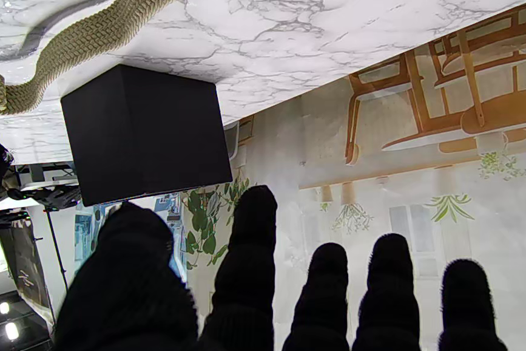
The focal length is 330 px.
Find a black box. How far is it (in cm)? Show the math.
Pixel: (143, 112)
Edge pixels: (133, 67), (156, 194)
Apparent span = √((156 − 133)² + (194 − 67)²) = 129 px
Actual span ≈ 14.7 cm
Depth = focal length × actual span ÷ apparent span = 330 × 14.7 ÷ 129 = 37.6 cm
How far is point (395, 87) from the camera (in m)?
0.685
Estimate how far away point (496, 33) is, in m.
0.575
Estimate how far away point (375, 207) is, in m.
0.707
